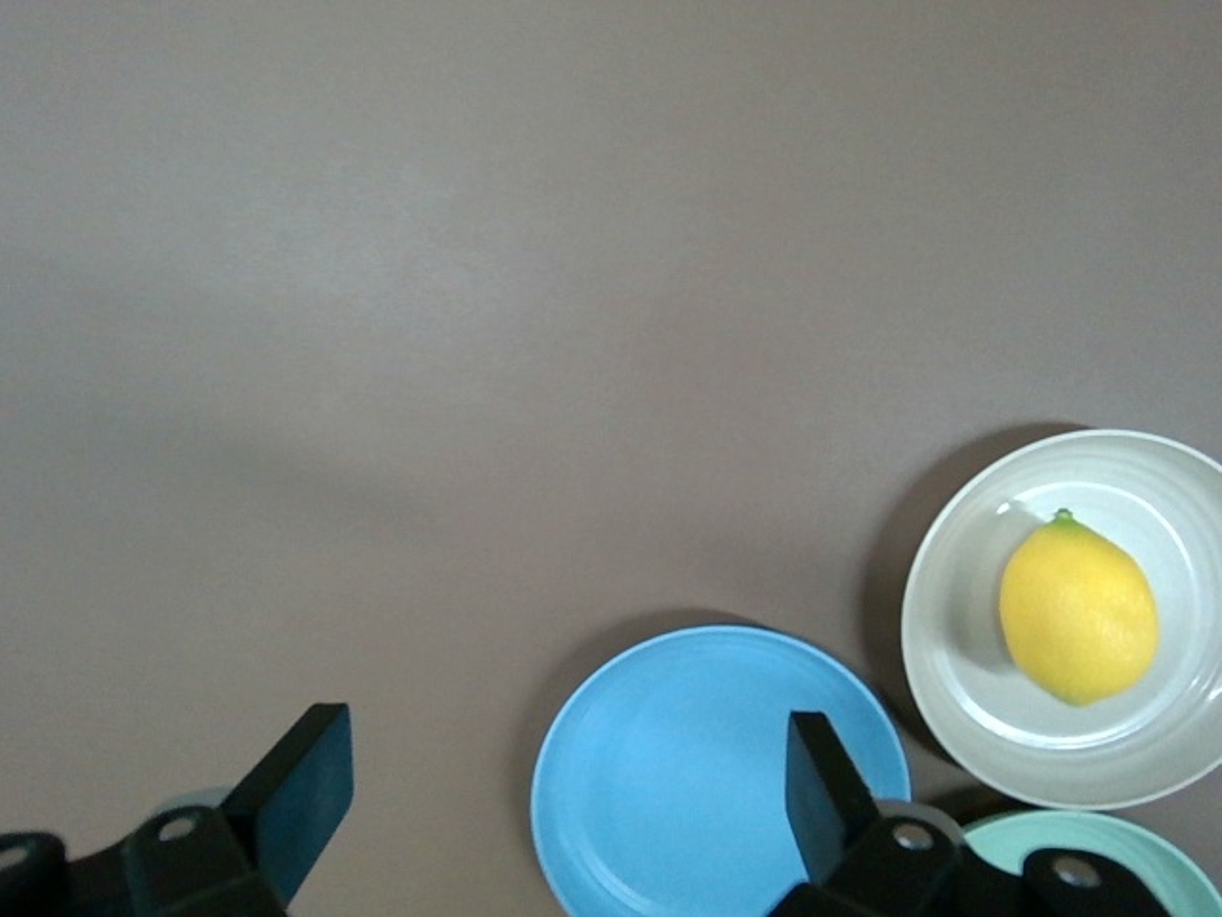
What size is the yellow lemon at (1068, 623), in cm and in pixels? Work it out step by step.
Physical size ≈ 7.1 cm
Endpoints: (1021, 671), (1132, 560)
Apparent size = √((1132 - 1021)² + (671 - 560)²) = 157 px
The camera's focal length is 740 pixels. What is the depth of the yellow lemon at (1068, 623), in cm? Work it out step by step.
Distance = focal length · physical size / apparent size = 740 · 7.1 / 157 = 33.5 cm
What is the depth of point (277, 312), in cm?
39.0
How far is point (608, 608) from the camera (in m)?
0.402
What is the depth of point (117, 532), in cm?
40.2
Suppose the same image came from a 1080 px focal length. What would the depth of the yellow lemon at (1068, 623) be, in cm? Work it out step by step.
Distance = focal length · physical size / apparent size = 1080 · 7.1 / 157 = 48.8 cm
